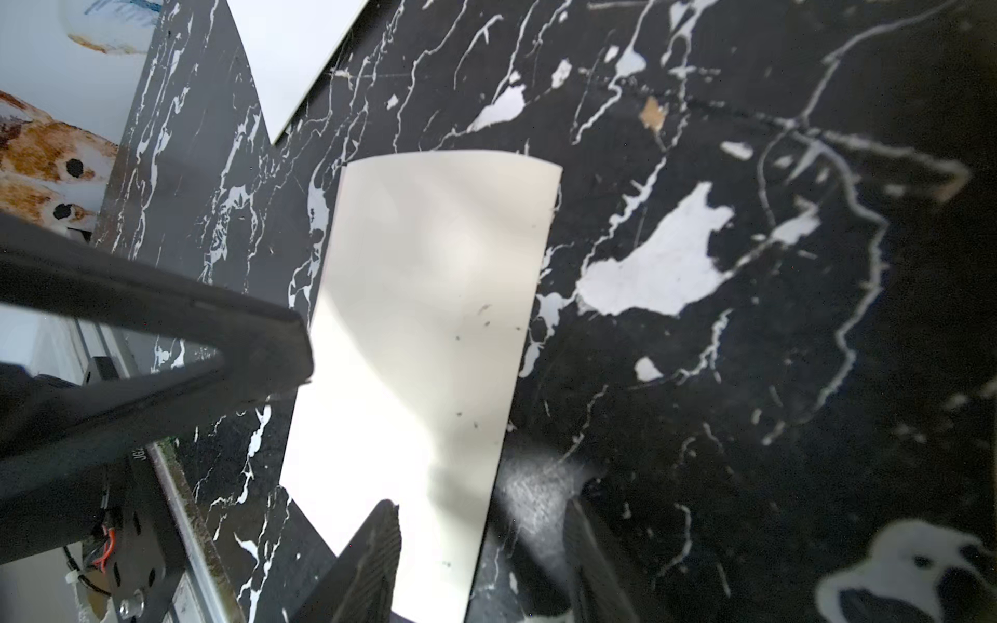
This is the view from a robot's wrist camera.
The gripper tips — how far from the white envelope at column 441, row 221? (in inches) about 3.6 inches
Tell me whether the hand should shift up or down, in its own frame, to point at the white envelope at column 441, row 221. up
